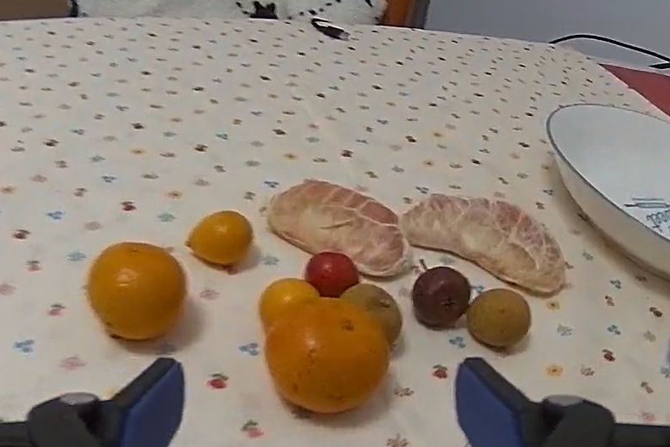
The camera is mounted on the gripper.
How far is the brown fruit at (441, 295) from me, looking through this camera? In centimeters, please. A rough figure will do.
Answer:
26 centimeters
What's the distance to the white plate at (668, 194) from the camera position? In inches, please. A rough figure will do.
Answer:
16 inches
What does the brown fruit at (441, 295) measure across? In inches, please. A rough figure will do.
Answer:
1 inch
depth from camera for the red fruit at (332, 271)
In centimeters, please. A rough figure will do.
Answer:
26 centimeters
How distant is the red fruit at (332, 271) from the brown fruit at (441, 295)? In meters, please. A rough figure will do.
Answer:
0.05 meters
